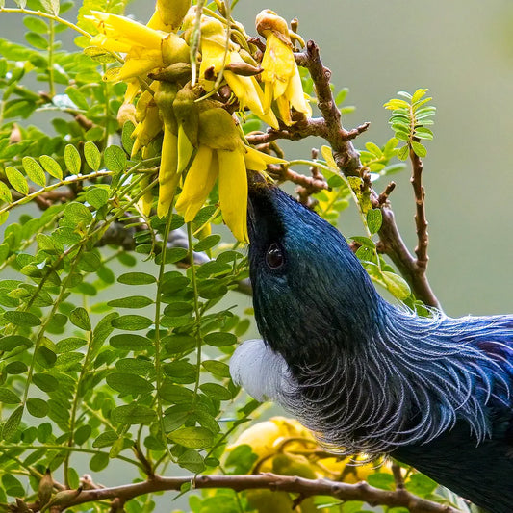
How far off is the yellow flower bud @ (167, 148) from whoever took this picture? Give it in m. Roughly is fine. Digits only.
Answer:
0.32
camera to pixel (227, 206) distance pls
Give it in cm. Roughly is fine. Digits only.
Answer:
33
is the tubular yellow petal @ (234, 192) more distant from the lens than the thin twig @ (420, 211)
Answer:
no
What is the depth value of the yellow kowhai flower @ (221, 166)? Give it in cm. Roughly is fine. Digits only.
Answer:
33
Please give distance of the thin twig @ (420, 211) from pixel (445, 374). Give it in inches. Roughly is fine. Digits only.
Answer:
2
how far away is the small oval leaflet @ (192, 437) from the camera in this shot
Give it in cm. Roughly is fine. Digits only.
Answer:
37
